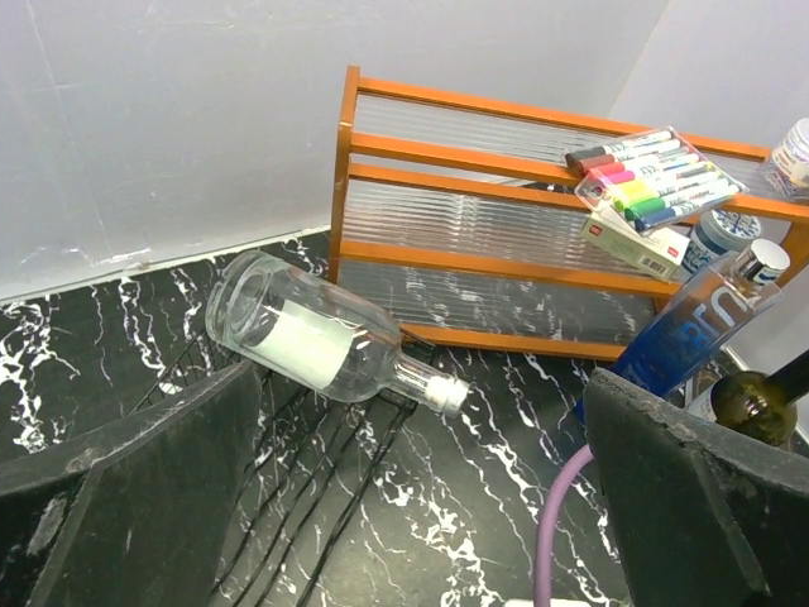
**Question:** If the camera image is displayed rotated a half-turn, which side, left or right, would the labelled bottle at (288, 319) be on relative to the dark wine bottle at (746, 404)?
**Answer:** right

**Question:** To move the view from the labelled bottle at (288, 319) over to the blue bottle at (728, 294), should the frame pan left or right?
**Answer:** right

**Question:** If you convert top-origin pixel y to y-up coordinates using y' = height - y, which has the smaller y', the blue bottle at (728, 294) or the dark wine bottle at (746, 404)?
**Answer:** the dark wine bottle

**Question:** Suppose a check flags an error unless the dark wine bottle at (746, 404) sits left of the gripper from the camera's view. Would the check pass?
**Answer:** no

